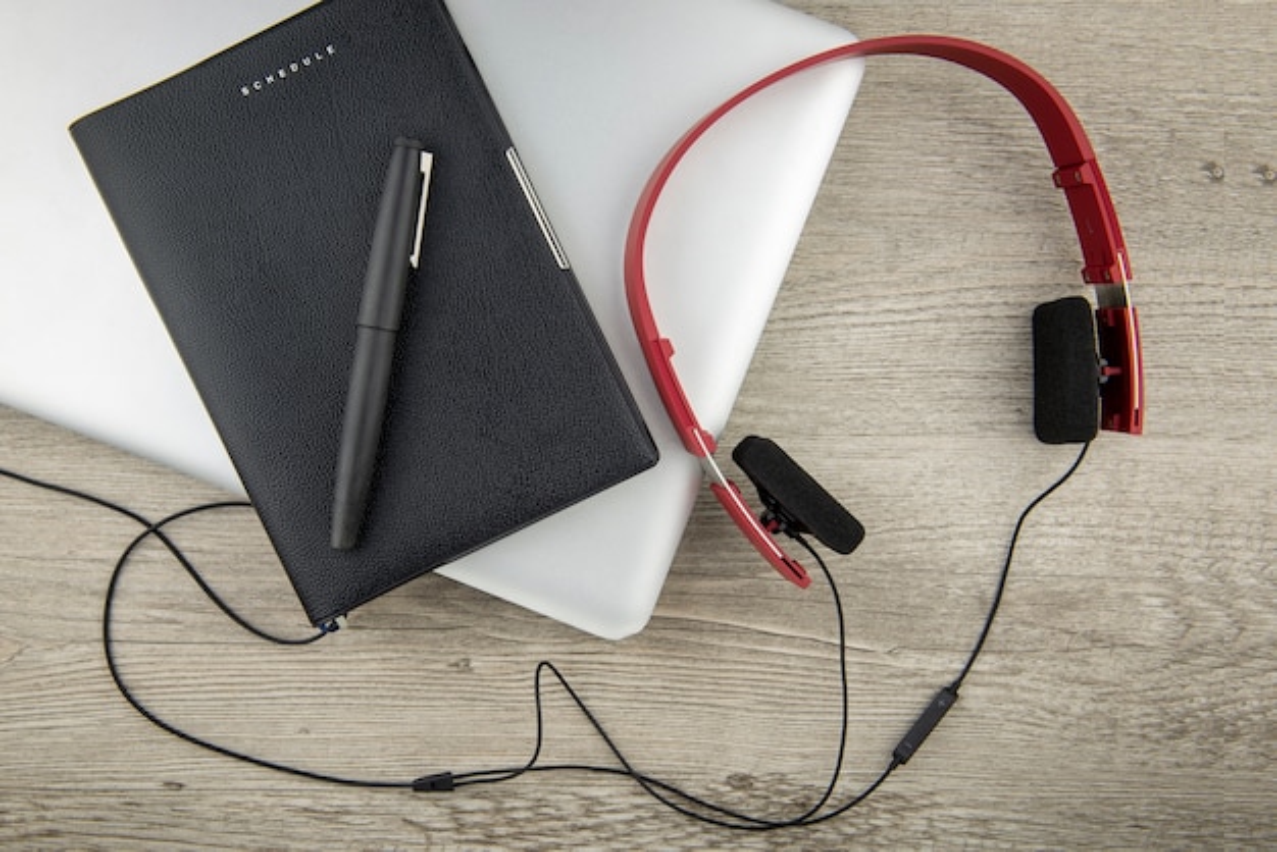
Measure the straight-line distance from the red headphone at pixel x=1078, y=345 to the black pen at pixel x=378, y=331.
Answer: approx. 24.6 centimeters
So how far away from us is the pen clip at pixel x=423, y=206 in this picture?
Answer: approx. 38.5 centimeters
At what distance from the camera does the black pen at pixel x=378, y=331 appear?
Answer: approx. 38.5 centimeters
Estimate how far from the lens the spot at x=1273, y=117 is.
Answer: approx. 46.6 centimeters
